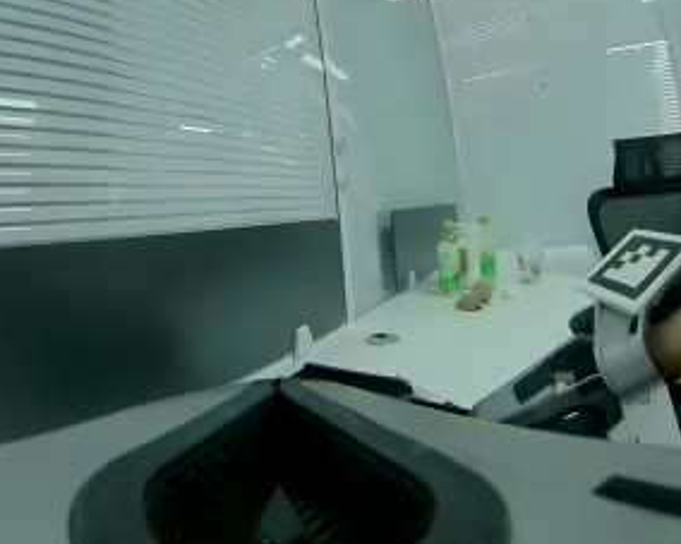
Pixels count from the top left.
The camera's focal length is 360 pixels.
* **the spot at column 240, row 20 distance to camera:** 56 cm
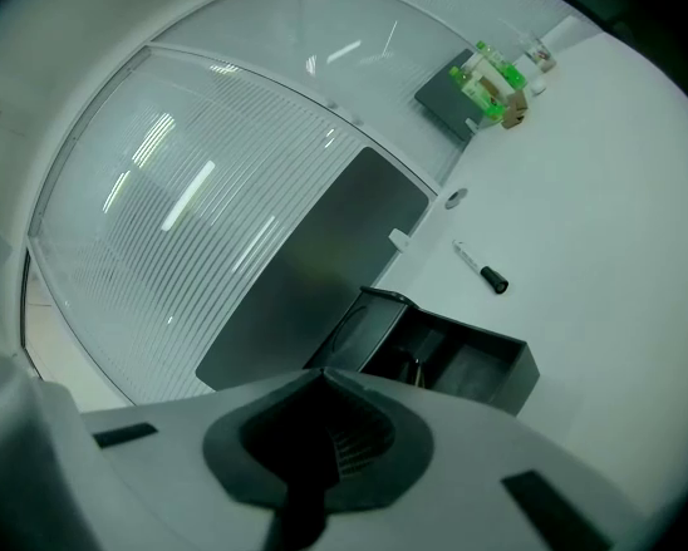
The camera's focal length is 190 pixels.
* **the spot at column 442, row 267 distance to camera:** 30 cm
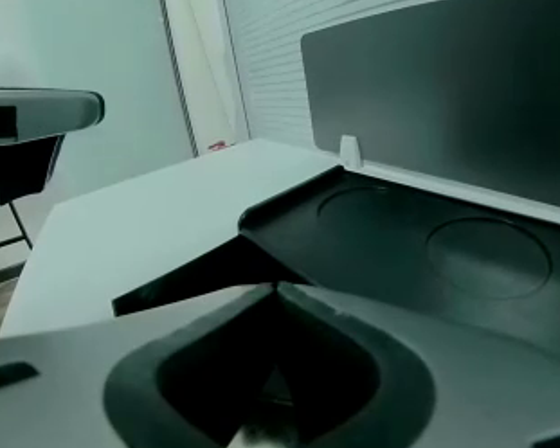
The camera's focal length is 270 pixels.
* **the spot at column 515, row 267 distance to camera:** 14 cm
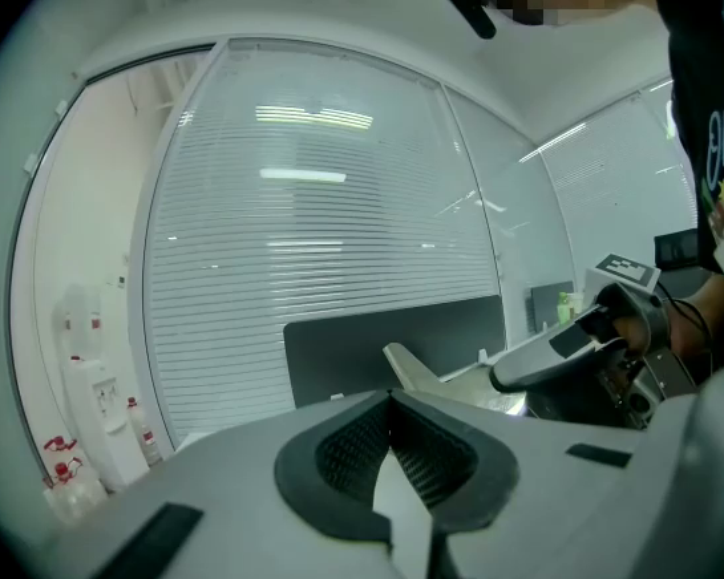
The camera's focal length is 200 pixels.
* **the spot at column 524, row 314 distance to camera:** 81 cm
